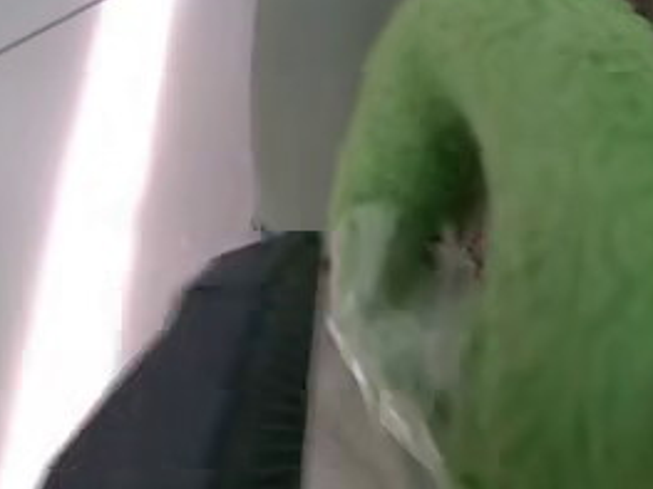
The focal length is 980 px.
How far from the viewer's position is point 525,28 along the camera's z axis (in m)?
0.092

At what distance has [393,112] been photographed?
0.358ft

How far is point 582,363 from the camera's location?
3.04 inches

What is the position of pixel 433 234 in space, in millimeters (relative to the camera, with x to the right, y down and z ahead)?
(13, -1, 114)

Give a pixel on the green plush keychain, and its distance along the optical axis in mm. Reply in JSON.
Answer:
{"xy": [530, 229], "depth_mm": 82}

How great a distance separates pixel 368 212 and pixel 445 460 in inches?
1.35

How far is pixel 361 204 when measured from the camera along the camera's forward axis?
117 mm

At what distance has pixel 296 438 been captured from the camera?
0.282 feet

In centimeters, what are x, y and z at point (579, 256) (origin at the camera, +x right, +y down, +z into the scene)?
(2.0, 0.1, 7.7)

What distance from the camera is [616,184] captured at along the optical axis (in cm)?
7.9

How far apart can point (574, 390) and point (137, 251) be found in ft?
0.656

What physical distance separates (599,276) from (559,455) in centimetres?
1.6

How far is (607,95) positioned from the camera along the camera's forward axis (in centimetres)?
8.4

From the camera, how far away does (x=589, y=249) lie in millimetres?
77

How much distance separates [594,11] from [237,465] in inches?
2.22
